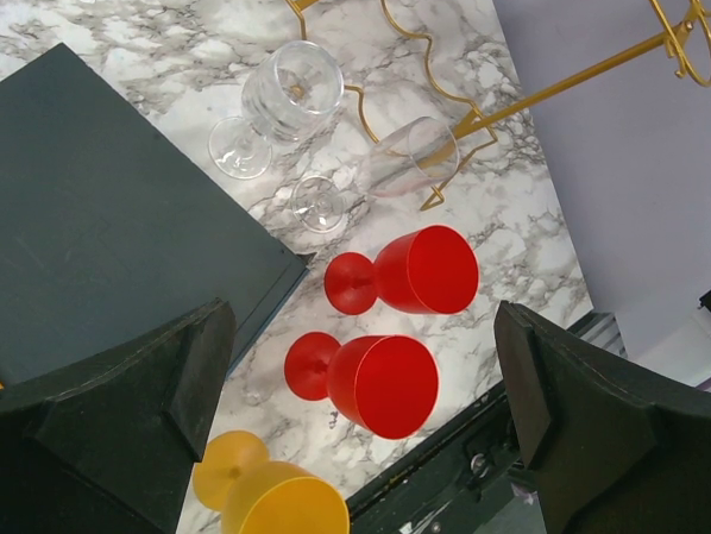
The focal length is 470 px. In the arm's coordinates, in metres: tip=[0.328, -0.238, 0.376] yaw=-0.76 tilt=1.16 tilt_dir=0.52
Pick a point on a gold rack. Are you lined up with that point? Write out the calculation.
Gold rack: at (672, 39)
Spot straight below the gripper: (167, 336)
Gap right in the picture ≈ 0.285 m
Gap up in the picture ≈ 0.224 m
Picture right, in the arm's axes = (cos(yaw), sin(yaw)) = (cos(-0.76), sin(-0.76)) = (0.725, -0.689)
Picture up, in the arm's axes = (-sin(yaw), cos(yaw)) = (0.689, 0.725)
Move = gap right × picture right + gap up × picture up = 0.285 × (0.725, -0.689) + 0.224 × (0.689, 0.725) = (0.361, -0.034) m
New position = tip + move = (0.328, -0.238) + (0.361, -0.034) = (0.689, -0.272) m
Distance to move = √(0.361² + (-0.034)²) = 0.363 m
Lined up (within 0.02 m)? 0.363 ≥ 0.02, so no
